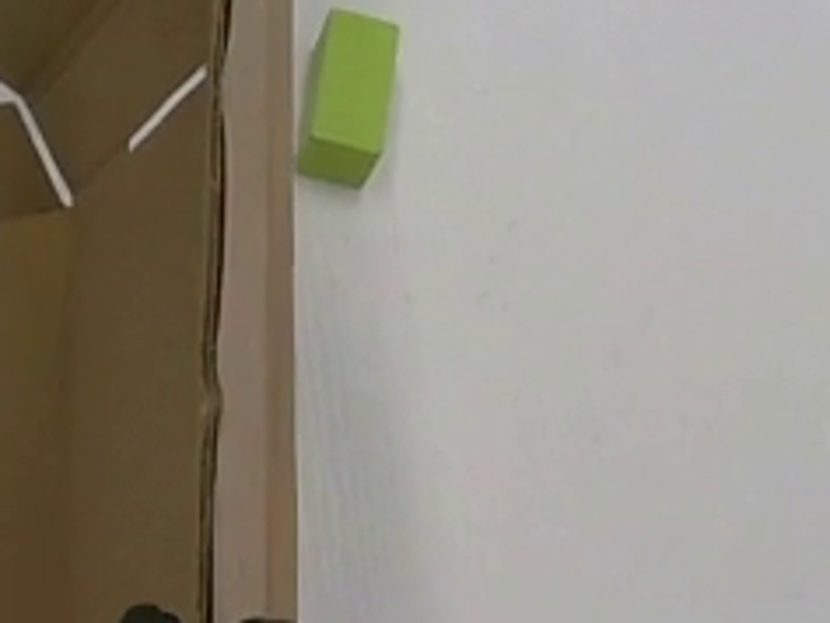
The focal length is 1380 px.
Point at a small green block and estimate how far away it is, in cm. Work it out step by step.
Pixel: (355, 61)
Edge pixels: (337, 184), (361, 14)
Apparent size = sqrt((361 - 337)**2 + (184 - 14)**2) = 172 px
Physical size ~ 5.6 cm
Depth = focal length * physical size / apparent size = 1380 * 5.6 / 172 = 44.9 cm
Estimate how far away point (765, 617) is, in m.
0.456
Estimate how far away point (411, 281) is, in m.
0.460
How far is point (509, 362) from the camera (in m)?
0.460
